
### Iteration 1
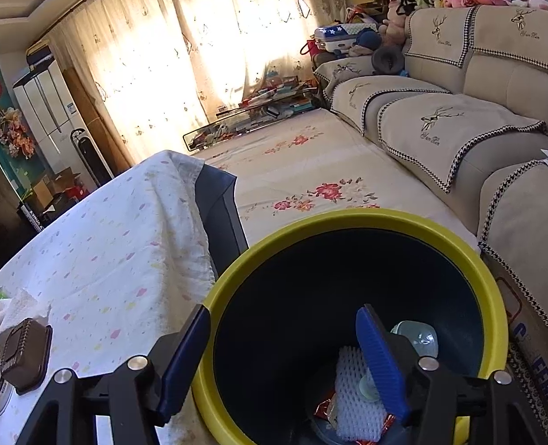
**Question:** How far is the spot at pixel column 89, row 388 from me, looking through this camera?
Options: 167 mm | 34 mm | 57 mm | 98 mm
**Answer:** 57 mm


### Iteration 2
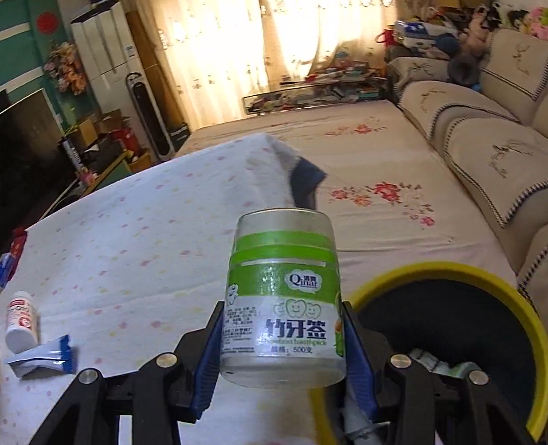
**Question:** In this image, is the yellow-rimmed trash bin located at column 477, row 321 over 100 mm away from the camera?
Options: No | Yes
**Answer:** Yes

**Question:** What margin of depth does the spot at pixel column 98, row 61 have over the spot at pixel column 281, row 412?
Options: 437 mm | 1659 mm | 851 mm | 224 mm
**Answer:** 1659 mm

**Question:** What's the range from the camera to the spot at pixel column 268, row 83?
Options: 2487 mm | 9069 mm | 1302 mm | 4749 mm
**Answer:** 2487 mm

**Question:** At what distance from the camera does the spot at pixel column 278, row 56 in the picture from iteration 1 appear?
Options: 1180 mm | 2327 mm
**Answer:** 2327 mm

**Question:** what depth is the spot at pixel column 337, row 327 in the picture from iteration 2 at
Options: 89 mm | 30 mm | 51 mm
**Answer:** 89 mm

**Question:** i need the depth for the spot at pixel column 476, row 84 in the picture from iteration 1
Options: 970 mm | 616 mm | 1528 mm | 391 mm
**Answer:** 970 mm

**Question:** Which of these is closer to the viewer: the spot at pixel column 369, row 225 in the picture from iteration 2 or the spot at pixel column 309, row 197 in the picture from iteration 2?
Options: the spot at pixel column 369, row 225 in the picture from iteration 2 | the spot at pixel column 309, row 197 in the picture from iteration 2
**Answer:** the spot at pixel column 309, row 197 in the picture from iteration 2

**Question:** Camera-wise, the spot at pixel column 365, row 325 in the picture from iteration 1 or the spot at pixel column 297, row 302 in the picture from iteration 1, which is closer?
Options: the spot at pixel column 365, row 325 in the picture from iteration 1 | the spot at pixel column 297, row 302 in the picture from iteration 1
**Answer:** the spot at pixel column 365, row 325 in the picture from iteration 1

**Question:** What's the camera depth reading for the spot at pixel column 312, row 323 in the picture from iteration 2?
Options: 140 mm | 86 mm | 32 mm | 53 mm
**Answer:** 86 mm

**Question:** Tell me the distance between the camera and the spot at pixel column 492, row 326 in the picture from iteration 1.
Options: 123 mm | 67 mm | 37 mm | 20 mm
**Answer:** 123 mm

